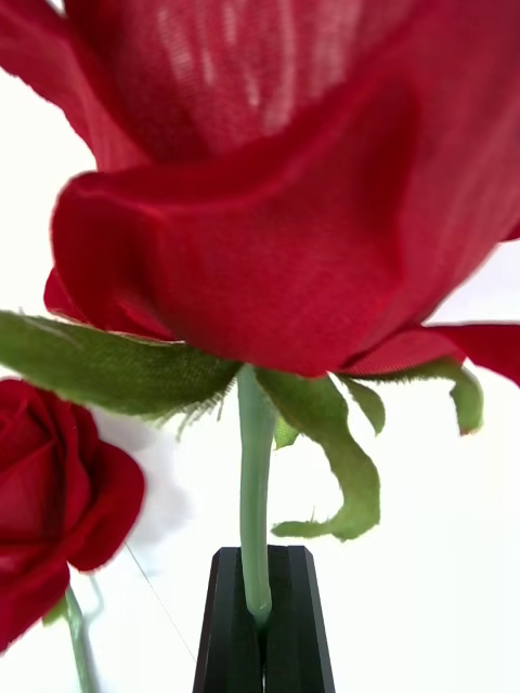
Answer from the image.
dist the spot at (x=37, y=676) to the spot at (x=340, y=642) in cm? Just the number.
Answer:
20.6
What is the distance between the spot at (x=169, y=639) and the spot at (x=51, y=534), measured point to point in cm? Just the number.
Answer:
9.9
Give me the depth of the spot at (x=51, y=534). I need it in cm. Just the number.
Answer:
14.5
Can you tell if the spot at (x=121, y=517) is closer to the camera than the spot at (x=503, y=415)? Answer yes or no.
Answer:
no
What depth does the camera see the spot at (x=37, y=676) at in cm? Just the number.
Answer:
25.6
